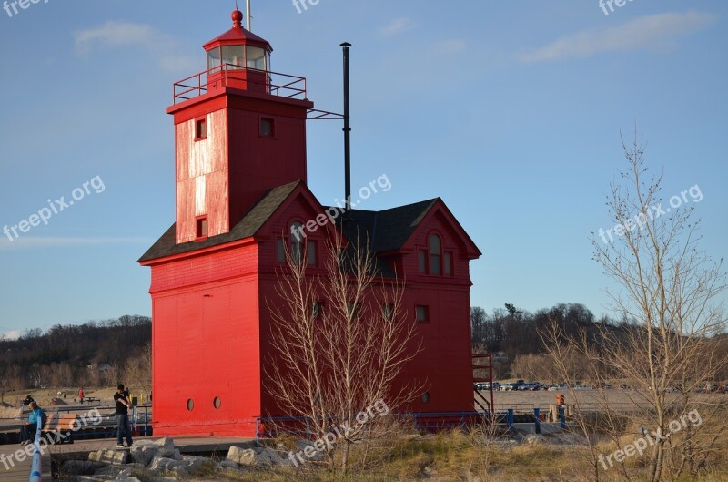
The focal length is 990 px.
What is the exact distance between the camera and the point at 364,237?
3756 cm

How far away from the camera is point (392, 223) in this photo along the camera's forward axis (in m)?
37.8

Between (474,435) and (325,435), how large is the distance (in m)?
7.34

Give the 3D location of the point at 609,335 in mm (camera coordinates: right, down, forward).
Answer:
(5664, 2186, 22781)

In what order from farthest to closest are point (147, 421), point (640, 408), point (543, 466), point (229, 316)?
1. point (147, 421)
2. point (229, 316)
3. point (543, 466)
4. point (640, 408)

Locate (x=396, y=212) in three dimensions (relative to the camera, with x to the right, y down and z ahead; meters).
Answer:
(1.26, -1.10, 38.44)

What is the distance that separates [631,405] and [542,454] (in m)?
6.11

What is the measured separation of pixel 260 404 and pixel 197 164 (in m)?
9.58

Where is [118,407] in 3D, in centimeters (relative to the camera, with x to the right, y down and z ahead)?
(-677, 460, 2722)

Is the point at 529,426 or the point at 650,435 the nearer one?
the point at 650,435

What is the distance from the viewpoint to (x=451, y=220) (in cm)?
3753

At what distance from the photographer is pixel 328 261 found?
3359cm

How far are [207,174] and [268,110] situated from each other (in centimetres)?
320

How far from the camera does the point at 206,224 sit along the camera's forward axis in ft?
115

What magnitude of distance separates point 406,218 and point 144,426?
40.9 ft

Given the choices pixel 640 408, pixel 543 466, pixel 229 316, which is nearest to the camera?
pixel 640 408

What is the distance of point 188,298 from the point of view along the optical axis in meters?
34.6

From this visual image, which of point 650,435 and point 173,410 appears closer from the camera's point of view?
point 650,435

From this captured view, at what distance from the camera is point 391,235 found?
36.9 meters

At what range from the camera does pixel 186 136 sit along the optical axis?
3628cm

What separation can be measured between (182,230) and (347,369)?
13.8 m

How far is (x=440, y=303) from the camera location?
36.7 metres
